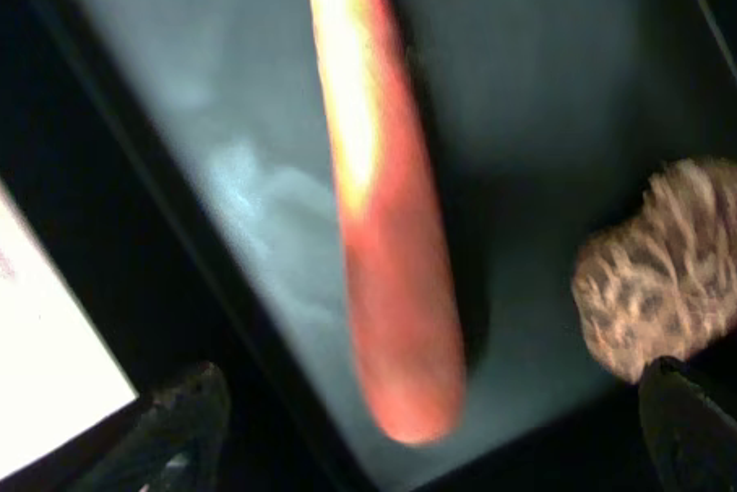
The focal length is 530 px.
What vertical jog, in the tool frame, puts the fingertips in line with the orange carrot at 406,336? 0.9 inches down
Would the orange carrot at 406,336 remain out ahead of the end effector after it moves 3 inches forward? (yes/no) no
